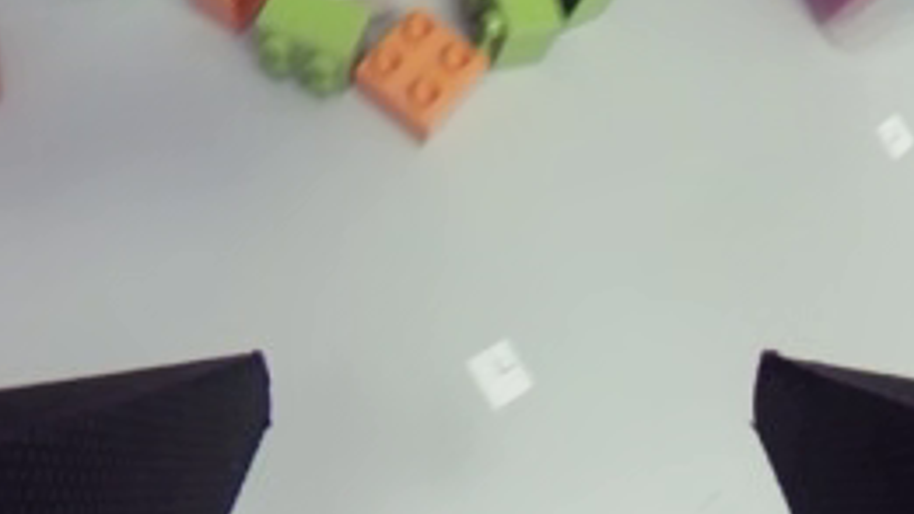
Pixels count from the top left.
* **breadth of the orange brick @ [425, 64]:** 3.1 centimeters.
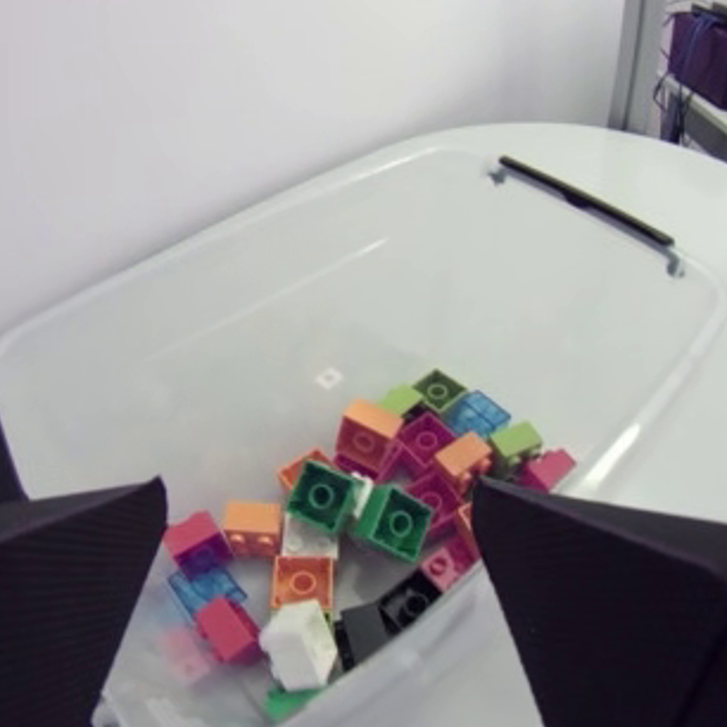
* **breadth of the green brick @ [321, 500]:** 3.5 centimeters.
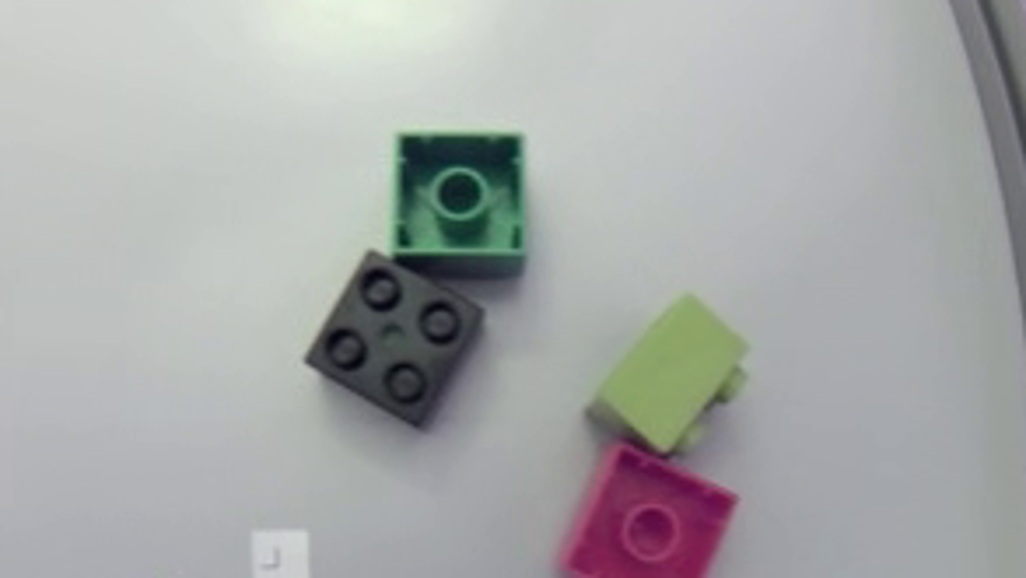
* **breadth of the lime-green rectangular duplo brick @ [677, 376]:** 2.1 centimeters.
